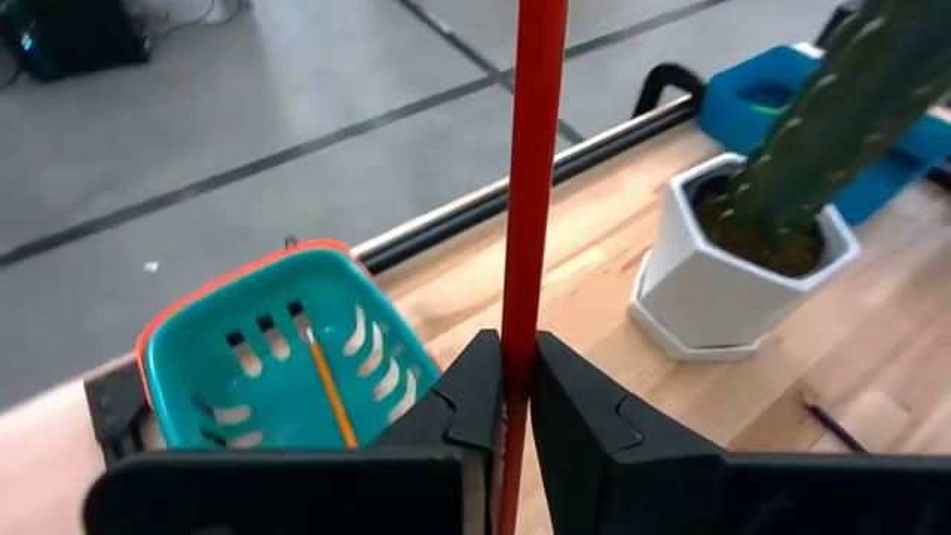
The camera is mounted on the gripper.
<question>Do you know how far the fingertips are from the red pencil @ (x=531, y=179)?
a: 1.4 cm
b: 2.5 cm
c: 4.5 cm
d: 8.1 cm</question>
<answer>c</answer>
